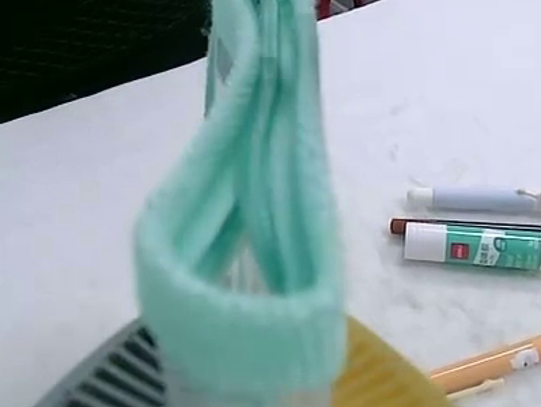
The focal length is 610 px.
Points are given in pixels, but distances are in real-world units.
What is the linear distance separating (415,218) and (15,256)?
0.762ft

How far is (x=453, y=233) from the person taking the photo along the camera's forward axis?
1.043 feet

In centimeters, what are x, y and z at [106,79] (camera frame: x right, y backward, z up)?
(-19.5, -72.4, 14.7)

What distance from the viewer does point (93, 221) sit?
1.236 ft

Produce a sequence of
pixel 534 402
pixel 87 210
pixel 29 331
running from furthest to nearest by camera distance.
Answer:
pixel 87 210 > pixel 29 331 > pixel 534 402

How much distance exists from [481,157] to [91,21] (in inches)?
19.24

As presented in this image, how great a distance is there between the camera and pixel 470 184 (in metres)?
0.37

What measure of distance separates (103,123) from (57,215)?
95mm

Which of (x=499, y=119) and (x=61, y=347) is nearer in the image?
(x=61, y=347)

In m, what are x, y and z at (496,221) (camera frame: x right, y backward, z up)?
(0.127, -0.345, -0.010)

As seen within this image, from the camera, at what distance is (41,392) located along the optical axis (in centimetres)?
29.5

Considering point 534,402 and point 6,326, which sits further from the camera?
point 6,326

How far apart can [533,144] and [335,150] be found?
124mm

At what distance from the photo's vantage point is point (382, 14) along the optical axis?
53.0 cm

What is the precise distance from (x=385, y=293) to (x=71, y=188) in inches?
8.41

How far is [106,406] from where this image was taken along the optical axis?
0.302 ft

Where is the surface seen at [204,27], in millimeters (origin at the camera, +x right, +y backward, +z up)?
(-81, -744, 216)

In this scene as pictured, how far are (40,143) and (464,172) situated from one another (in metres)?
0.29

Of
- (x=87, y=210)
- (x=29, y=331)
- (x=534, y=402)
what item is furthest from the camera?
(x=87, y=210)

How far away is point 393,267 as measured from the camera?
0.33 m

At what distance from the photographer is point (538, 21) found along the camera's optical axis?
49.5 centimetres

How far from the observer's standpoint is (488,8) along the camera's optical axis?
51.6 cm

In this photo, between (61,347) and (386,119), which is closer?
(61,347)
